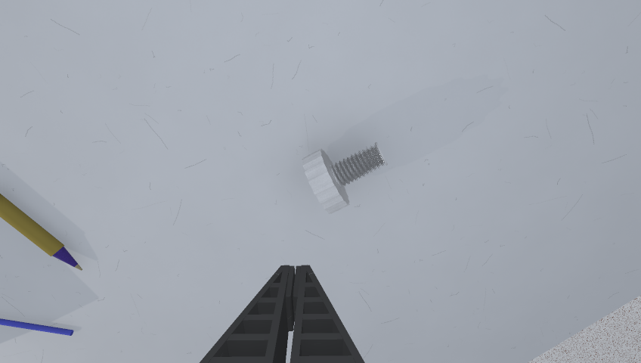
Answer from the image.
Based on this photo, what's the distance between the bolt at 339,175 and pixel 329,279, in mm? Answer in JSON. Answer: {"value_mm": 99}
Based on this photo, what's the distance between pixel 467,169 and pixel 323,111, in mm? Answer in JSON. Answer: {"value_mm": 103}
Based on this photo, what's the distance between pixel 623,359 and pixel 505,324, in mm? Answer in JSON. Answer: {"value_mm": 1826}
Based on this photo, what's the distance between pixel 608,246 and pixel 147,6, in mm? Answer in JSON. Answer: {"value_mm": 346}
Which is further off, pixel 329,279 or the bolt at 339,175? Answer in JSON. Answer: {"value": "pixel 329,279"}
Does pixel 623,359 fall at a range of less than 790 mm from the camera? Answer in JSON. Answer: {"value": false}
